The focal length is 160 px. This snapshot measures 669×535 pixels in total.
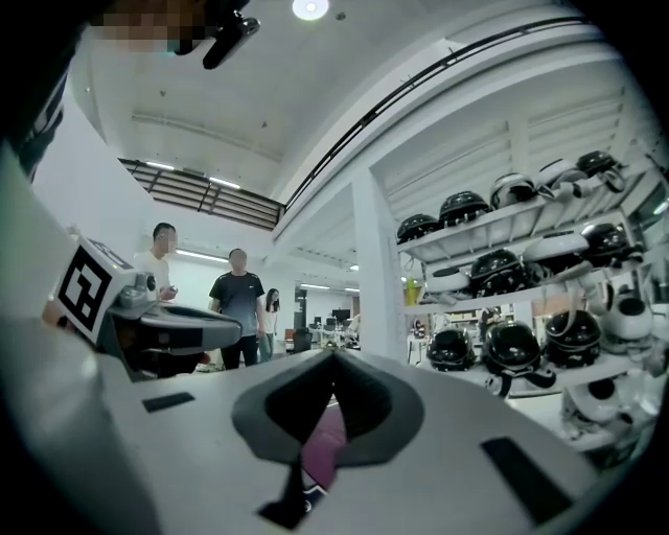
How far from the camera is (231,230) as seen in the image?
272.2 centimetres

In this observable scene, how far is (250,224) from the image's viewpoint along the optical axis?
298.3cm

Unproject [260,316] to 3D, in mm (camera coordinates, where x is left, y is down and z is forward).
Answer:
(823, 511, 1611)

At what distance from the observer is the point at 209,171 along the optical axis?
13.670 feet

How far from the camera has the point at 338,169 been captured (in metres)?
1.56

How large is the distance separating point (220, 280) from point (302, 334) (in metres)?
2.82

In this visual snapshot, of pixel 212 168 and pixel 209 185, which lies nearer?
pixel 209 185

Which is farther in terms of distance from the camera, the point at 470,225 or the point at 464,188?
the point at 464,188

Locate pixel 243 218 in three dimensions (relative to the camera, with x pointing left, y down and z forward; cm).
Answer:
(190.1, -105.2, 289.8)

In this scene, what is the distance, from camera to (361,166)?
1.31 m

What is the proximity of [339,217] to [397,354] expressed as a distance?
1.87m

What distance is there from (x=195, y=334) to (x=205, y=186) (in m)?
3.86

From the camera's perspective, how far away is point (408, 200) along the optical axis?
6.481 ft

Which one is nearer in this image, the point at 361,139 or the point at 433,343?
the point at 433,343

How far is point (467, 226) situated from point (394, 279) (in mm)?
547

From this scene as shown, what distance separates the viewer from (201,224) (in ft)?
7.81

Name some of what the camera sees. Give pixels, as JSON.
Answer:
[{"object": "cooker", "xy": [321, 444]}]

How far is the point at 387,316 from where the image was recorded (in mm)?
908
